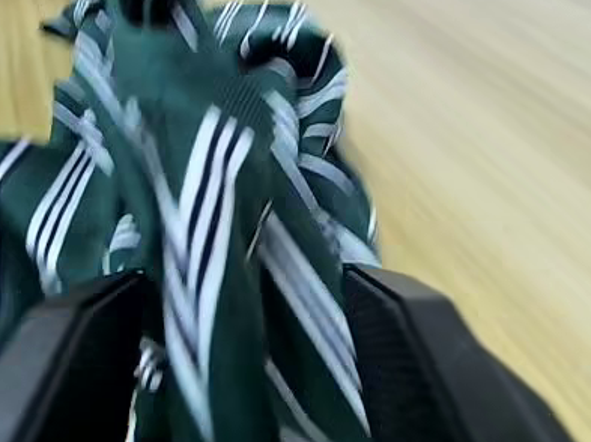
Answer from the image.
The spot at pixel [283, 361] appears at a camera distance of 10.6 cm.
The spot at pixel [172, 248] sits 9.4 cm from the camera.
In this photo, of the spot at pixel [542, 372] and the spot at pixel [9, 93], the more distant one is the spot at pixel [9, 93].
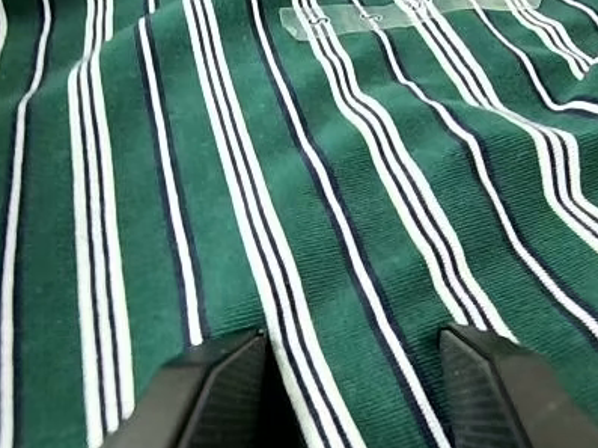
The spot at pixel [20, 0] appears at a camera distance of 18.5 cm.
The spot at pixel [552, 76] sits 14.7 cm from the camera.
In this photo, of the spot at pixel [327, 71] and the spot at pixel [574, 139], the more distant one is the spot at pixel [327, 71].
